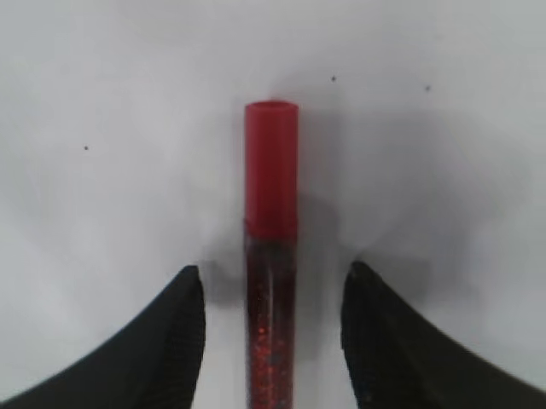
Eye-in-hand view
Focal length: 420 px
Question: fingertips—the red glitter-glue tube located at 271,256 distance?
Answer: 19 mm

